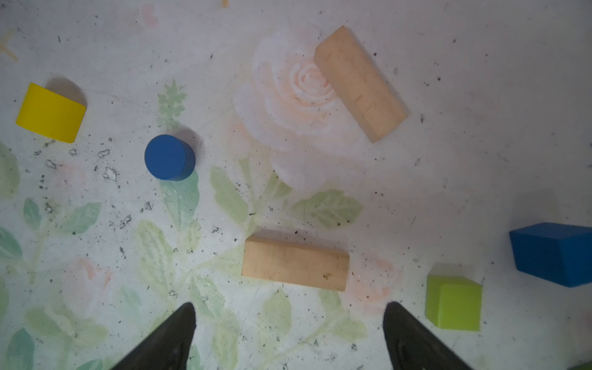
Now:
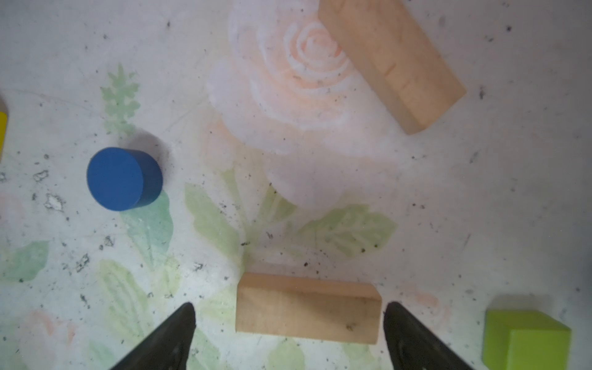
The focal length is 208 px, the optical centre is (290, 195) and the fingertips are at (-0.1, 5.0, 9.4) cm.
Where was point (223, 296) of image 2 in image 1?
[232, 253]
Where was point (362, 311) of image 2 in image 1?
[335, 264]
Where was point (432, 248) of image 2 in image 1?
[388, 225]
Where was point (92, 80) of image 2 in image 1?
[152, 88]
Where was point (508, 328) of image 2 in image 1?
[439, 284]
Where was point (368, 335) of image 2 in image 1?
[339, 283]
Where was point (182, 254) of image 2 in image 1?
[204, 219]
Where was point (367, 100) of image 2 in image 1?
[345, 117]
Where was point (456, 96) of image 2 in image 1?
[401, 118]
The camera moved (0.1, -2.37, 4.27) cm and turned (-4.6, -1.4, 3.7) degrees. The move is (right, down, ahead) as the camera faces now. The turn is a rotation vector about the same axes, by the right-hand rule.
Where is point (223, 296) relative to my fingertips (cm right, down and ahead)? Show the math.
Match in image 1: (232, 253)
Lens distortion: small
Without the rotation = (232, 253) rotated by (4.6, 1.4, -3.7) degrees = (242, 238)
Shift in y = 238 - 296 = -58 px
Pixels from centre = 238 - 195 = 43 px
Depth = (focal length * move down - pixels from centre * move ahead) / shift = (208 * (-2.37) - 43 * 4.27) / (-58) = (-492.96 - 183.61) / (-58) = -676.57 / (-58) = 11.7 cm
Right of the camera ~ -3.8 cm
Down from the camera ~ 5.2 cm
From the fingertips = (right, down, depth) - fingertips = (-3.8, 5.2, 11.7) - (-0.1, 5.0, 9.4) = (-3.7, 0.2, 2.3) cm
Between the fingers? no
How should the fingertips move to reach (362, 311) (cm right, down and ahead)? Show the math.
Match in image 1: (335, 264)
Lens distortion: small
Without the rotation = (335, 264) rotated by (4.6, 1.4, -3.7) degrees = (343, 243)
Shift in y = 243 - 311 = -68 px
Pixels from centre = 243 - 195 = 48 px
Depth = (focal length * move down - pixels from centre * move ahead) / shift = (208 * (-2.37) - 48 * 4.27) / (-68) = (-492.96 - 204.96) / (-68) = -697.92 / (-68) = 10.3 cm
Right of the camera ~ 3.6 cm
Down from the camera ~ 5.3 cm
From the fingertips = (right, down, depth) - fingertips = (3.6, 5.3, 10.3) - (-0.1, 5.0, 9.4) = (3.7, 0.3, 0.9) cm
Between the fingers? maybe
